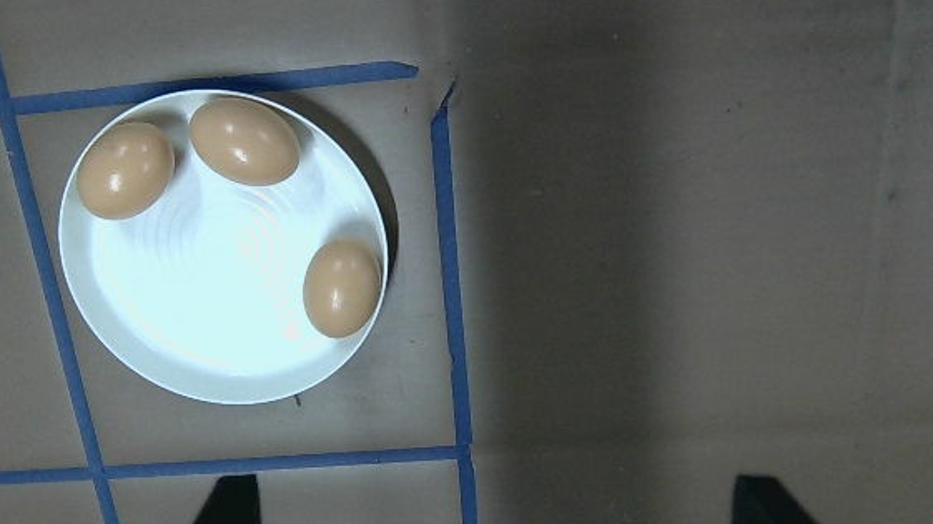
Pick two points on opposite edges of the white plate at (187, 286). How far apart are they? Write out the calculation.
Actual span ≈ 18.3 cm
Opposite edges: (60, 247), (386, 247)
Apparent span = 386 − 60 = 326 px
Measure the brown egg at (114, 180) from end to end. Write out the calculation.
Actual span ≈ 5.5 cm
Opposite edges: (87, 209), (162, 133)
Apparent span = √((162 − 87)² + (209 − 133)²) = 107 px
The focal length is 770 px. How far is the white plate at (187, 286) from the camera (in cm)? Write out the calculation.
Depth = focal length × actual span ÷ apparent span = 770 × 18.3 ÷ 326 = 43.2 cm
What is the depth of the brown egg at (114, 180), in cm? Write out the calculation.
Depth = focal length × actual span ÷ apparent span = 770 × 5.5 ÷ 107 = 39.6 cm
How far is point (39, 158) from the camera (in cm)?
43.0
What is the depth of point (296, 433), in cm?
47.9
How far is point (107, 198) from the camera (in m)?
0.396
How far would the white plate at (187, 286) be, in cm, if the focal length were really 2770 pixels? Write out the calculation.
Depth = focal length × actual span ÷ apparent span = 2770 × 18.3 ÷ 326 = 155.5 cm
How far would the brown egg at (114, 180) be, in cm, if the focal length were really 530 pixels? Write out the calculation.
Depth = focal length × actual span ÷ apparent span = 530 × 5.5 ÷ 107 = 27.2 cm
